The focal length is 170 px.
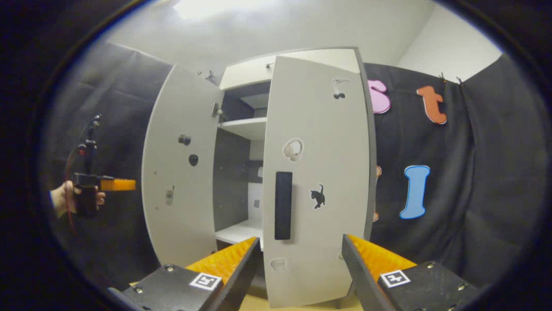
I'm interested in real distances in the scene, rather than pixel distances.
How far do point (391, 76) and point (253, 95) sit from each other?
2.540 feet

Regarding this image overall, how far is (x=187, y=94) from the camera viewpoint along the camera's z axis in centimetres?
42.5

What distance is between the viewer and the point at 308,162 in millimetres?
362

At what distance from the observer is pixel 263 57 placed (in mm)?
554

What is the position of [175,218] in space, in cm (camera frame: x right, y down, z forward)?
(-29.0, 18.7, 37.8)

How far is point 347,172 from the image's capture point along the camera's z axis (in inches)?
14.33

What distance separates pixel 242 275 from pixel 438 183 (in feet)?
3.156

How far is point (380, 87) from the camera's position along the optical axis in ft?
2.297

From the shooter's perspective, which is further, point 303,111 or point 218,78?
point 218,78

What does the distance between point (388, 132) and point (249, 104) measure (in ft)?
2.216

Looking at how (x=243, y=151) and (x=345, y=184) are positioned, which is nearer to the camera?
(x=345, y=184)

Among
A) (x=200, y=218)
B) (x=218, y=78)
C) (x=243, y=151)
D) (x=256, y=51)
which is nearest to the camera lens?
(x=200, y=218)

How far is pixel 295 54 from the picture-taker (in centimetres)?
51.0

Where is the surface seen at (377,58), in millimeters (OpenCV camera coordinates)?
(1409, -1700, 1736)

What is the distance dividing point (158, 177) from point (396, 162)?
2.991ft

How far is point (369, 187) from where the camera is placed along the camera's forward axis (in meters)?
0.356

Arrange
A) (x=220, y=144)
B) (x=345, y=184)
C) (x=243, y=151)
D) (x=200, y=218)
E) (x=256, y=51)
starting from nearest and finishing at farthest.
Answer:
(x=345, y=184) < (x=200, y=218) < (x=220, y=144) < (x=243, y=151) < (x=256, y=51)

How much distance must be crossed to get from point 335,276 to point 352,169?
0.350m

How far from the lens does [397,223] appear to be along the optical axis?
0.595 metres

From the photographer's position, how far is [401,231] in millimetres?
579

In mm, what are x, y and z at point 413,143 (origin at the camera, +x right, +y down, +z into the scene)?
(664, -85, 615)

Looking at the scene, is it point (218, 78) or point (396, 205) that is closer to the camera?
point (396, 205)

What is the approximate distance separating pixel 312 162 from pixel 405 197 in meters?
0.619
